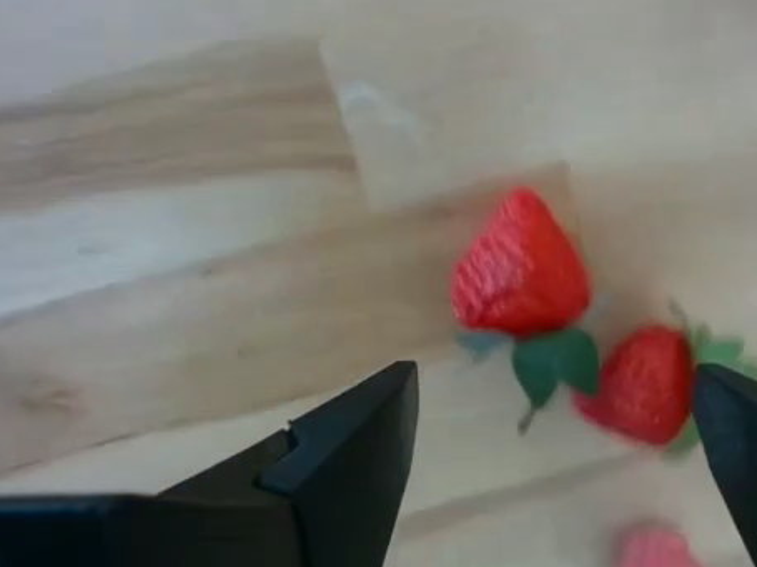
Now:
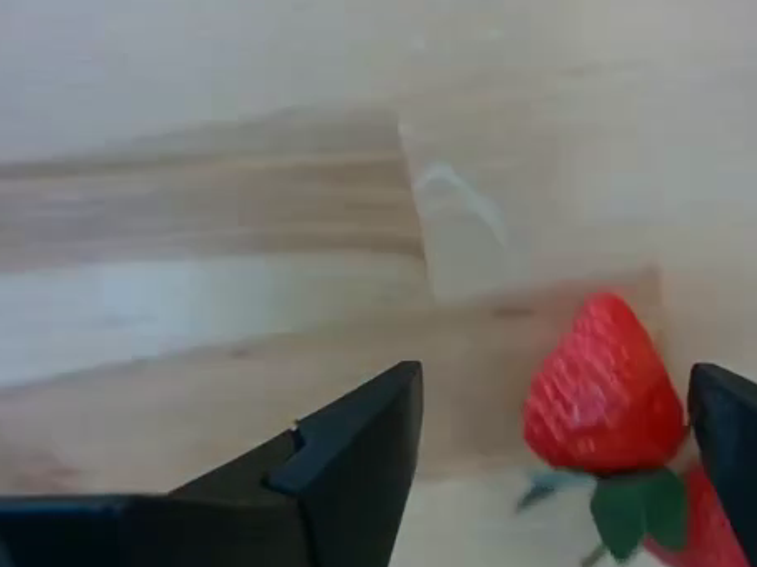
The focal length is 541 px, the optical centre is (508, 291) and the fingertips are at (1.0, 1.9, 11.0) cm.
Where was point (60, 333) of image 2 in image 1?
[46, 266]
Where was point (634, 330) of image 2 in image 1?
[547, 219]
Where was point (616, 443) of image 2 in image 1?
[529, 305]
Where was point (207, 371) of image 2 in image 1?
[179, 292]
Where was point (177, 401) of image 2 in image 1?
[157, 321]
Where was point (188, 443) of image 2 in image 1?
[173, 359]
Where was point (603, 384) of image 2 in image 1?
[520, 264]
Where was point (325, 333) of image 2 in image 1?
[275, 246]
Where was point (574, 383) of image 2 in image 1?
[495, 265]
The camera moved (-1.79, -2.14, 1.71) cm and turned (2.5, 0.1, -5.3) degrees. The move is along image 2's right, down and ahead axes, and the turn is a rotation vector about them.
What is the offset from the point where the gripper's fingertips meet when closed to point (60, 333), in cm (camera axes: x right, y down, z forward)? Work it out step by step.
In image 1: (46, 266)
Lens distortion: small
Corrected for the turn = (46, 266) rotated by (-2.5, -0.1, 5.3) degrees = (49, 247)
Disparity in y = 247 - 333 = -86 px
Pixels from centre = 247 - 291 = -44 px
Depth = (focal length · move down - pixels from centre · move ahead) / disparity = (541 · (-2.14) - (-44) · 1.71) / (-86) = (-1157.74 - (-75.24)) / (-86) = -1082.5 / (-86) = 12.6 cm
Right of the camera ≈ -10.6 cm
Down from the camera ≈ 1.0 cm
From the fingertips = (right, down, depth) - fingertips = (-10.6, 1.0, 12.6) - (1.0, 1.9, 11.0) = (-11.6, -0.9, 1.6) cm
Between the fingers? no
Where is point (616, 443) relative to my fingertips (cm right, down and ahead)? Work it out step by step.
In image 1: (529, 305)
Lens distortion: small
Corrected for the turn = (529, 305) rotated by (-2.5, -0.1, 5.3) degrees = (526, 330)
Disparity in y = 330 - 443 = -113 px
Pixels from centre = 330 - 291 = 39 px
Depth = (focal length · move down - pixels from centre · move ahead) / disparity = (541 · (-2.14) - 39 · 1.71) / (-113) = (-1157.74 - 66.69) / (-113) = -1224.43 / (-113) = 10.8 cm
Right of the camera = (x - centre x) · depth / focal length = (616 - 508) · 10.8 / 541 = 2.2 cm
Down from the camera = (y - centre y) · depth / focal length = (443 - 291) · 10.8 / 541 = 3.0 cm
From the fingertips = (right, down, depth) - fingertips = (2.2, 3.0, 10.8) - (1.0, 1.9, 11.0) = (1.2, 1.1, -0.2) cm
Between the fingers? maybe
